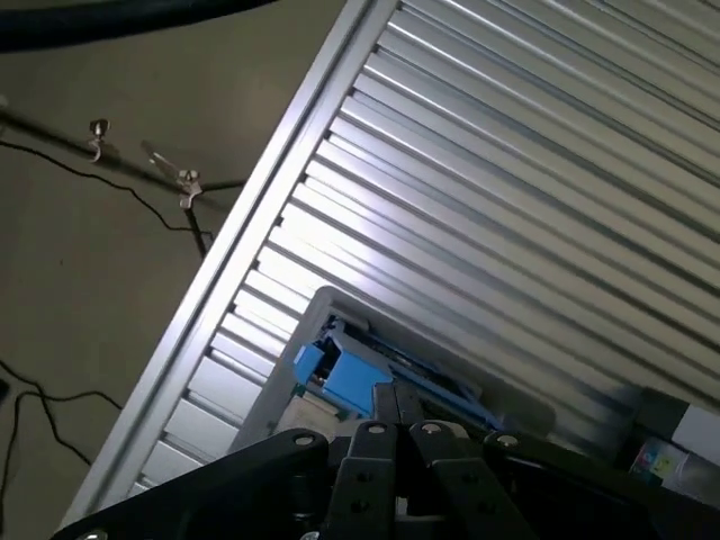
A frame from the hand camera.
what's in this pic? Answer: A black gripper over a ribbed silver metal surface with a grey tray holding blue parts, and the floor with some black cables and part of a stand off to the left.
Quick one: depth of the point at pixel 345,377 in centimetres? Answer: 20 centimetres.
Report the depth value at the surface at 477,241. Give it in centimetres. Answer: 36 centimetres.
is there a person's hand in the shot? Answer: No, there's no hand in view.
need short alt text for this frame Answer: Wrist-camera view of a black gripper above a grey tray of blue parts on a slotted metal table.
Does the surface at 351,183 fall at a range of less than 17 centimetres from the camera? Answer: No.
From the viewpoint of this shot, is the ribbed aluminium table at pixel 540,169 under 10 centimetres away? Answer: No.
